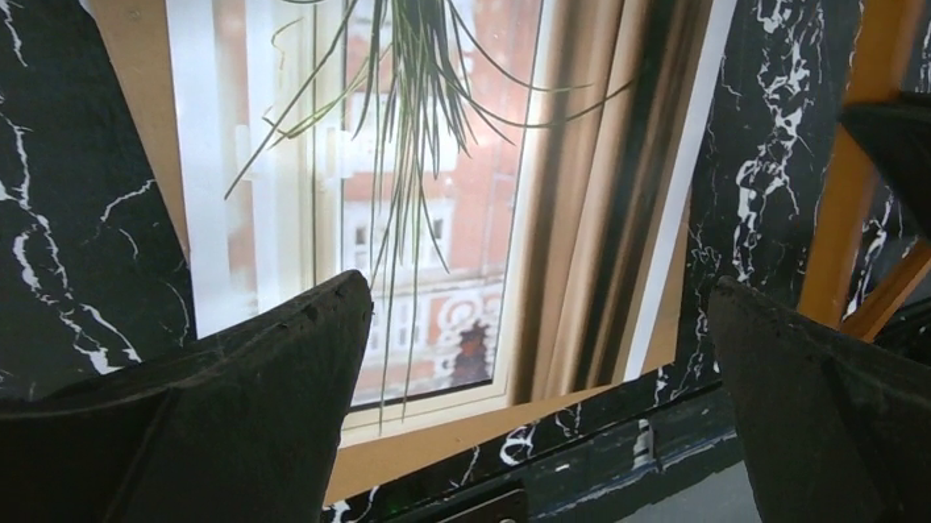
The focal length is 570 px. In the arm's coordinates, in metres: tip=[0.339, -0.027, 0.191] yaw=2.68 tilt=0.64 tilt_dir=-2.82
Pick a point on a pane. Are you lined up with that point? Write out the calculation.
Pane: at (431, 355)
Spot straight below the gripper: (383, 120)
Offset right in the image: about 0.012 m
Offset up in the image: about -0.152 m
Image right, in the arm's axes = (cos(yaw), sin(yaw)) = (cos(2.68), sin(2.68)) = (-0.895, 0.445)
Image up, in the arm's axes = (-sin(yaw), cos(yaw)) = (-0.445, -0.895)
Move = offset right * image right + offset up * image up = 0.012 * (-0.895, 0.445) + (-0.152) * (-0.445, -0.895) = (0.057, 0.141) m
Target = tip + move = (0.339, -0.027) + (0.057, 0.141) = (0.396, 0.114) m
Distance to move = sqrt(0.057^2 + 0.141^2) = 0.152 m
Lined up (within 0.02 m)? 0.152 >= 0.02, so no
